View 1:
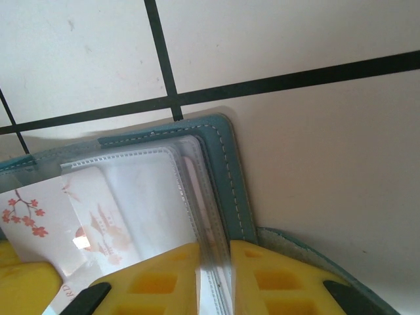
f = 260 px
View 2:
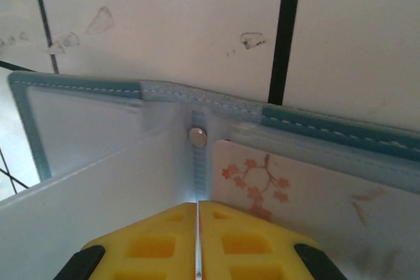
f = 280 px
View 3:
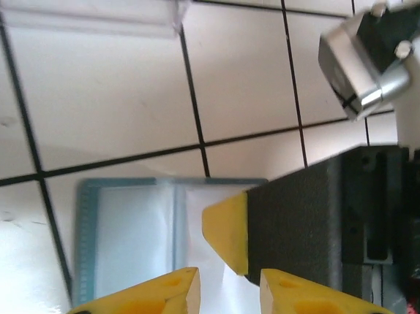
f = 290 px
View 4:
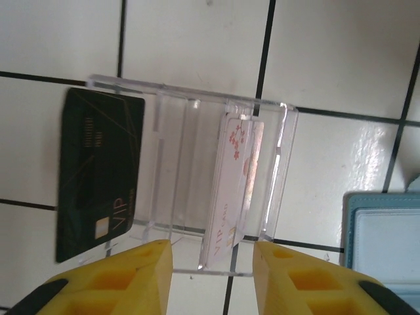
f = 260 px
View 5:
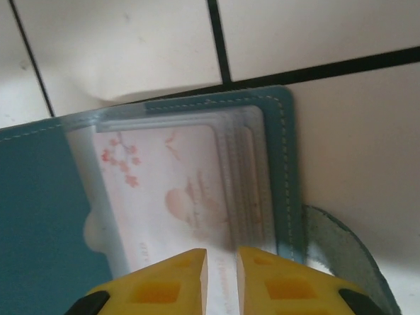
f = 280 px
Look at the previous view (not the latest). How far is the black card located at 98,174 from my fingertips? 0.077 m
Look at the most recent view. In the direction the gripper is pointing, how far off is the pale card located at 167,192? 0.018 m
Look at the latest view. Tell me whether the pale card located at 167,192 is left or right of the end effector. left
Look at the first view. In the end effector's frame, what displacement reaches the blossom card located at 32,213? left: 0.075 m / up: 0.005 m / forward: 0.017 m
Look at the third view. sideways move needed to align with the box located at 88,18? left: 0.081 m
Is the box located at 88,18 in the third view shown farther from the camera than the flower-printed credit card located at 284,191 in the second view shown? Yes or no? yes
